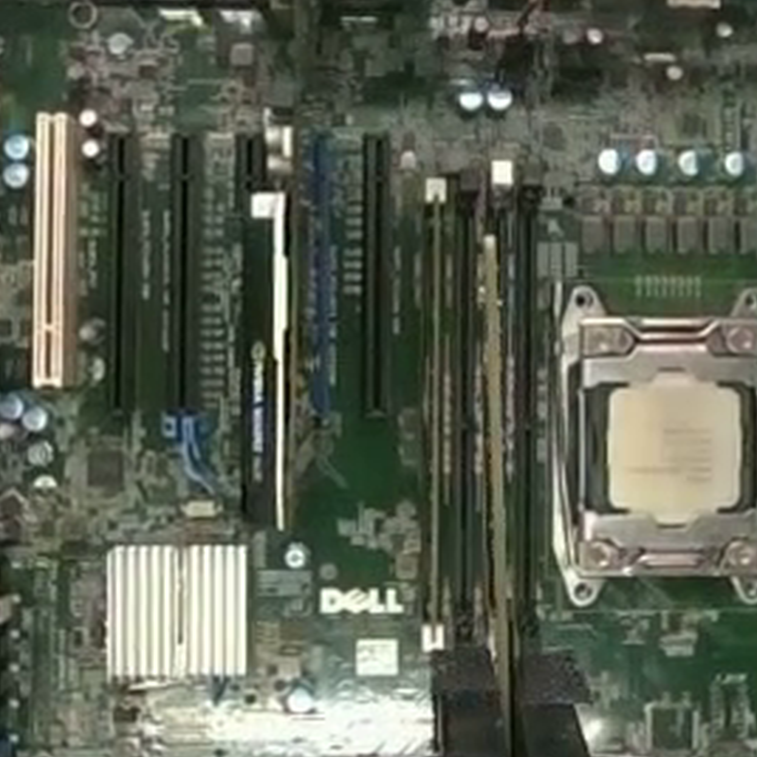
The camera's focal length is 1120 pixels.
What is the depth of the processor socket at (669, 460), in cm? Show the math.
Physical size ≈ 8.4 cm
Endpoints: (666, 318), (673, 577)
Size in the image = sqrt((673 - 666)^2 + (577 - 318)^2) = 259 px
Distance from the camera = focal length * physical size / size in the image = 1120 * 8.4 / 259 = 36.3 cm
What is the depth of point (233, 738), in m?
0.358
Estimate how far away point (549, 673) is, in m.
0.154
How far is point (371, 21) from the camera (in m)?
0.369
